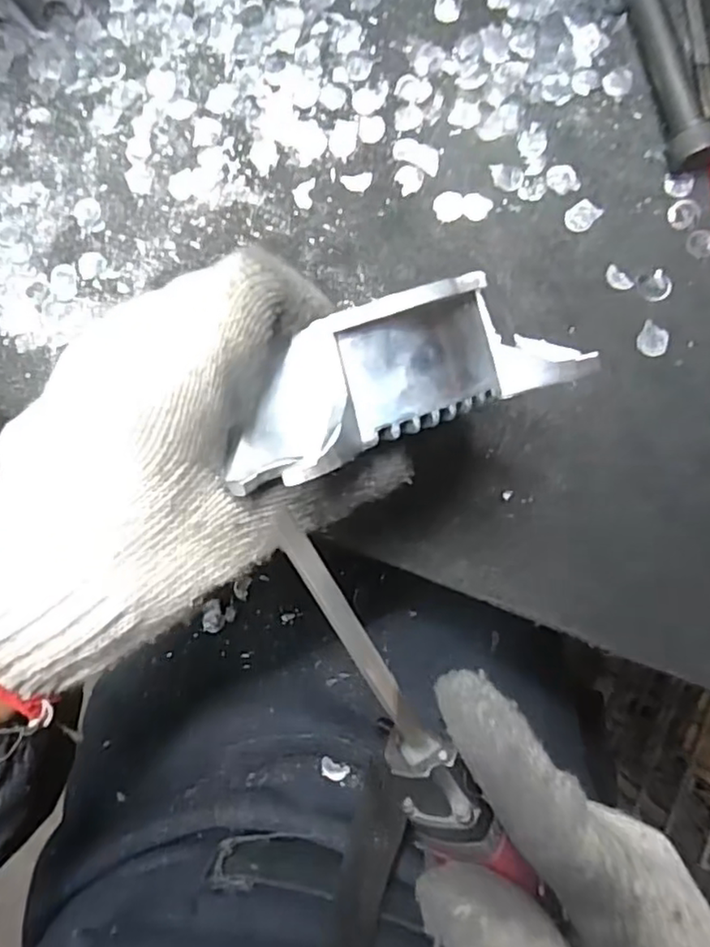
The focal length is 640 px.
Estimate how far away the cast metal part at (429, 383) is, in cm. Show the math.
Edges: (230, 491), (592, 352)
Actual size: about 11.9 cm
Size in pixels = sqrt((592 - 230)^2 + (491 - 352)^2) = 388 px
Distance = focal length * actual size / size in pixels = 640 * 11.9 / 388 = 19.6 cm
